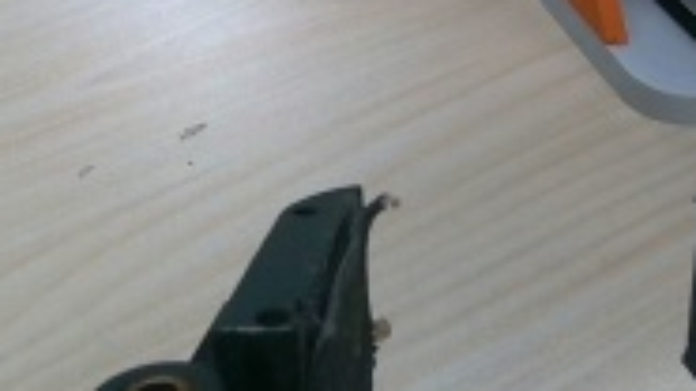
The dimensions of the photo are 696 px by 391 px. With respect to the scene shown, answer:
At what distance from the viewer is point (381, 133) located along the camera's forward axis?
246 millimetres

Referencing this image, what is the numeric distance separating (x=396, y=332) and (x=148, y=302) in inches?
2.67

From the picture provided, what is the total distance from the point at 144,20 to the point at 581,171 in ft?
0.528

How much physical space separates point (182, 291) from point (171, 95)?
7.3cm

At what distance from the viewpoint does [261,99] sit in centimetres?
26.3

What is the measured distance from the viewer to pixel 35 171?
0.262 m

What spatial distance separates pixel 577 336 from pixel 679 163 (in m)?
0.062

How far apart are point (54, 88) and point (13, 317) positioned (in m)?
0.084

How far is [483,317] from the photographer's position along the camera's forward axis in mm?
205

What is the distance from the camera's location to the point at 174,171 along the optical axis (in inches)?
9.92

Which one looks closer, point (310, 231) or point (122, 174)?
point (310, 231)

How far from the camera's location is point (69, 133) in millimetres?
268

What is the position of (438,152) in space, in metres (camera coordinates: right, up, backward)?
(0.027, 0.013, -0.238)

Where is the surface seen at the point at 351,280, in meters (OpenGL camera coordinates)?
(0.001, -0.009, -0.092)

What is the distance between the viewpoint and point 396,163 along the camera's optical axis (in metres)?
0.239

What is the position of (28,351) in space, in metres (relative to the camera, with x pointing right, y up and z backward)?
(-0.082, -0.040, -0.225)

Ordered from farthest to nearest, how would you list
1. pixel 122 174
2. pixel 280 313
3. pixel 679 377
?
pixel 122 174
pixel 679 377
pixel 280 313

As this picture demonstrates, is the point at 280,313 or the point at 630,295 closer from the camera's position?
the point at 280,313

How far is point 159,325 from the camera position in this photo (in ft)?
0.729

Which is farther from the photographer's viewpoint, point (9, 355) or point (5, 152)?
point (5, 152)

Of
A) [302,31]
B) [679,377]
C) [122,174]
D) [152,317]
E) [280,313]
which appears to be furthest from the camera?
[302,31]

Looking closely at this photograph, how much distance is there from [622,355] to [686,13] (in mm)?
107

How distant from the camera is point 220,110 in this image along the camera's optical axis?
0.863 ft
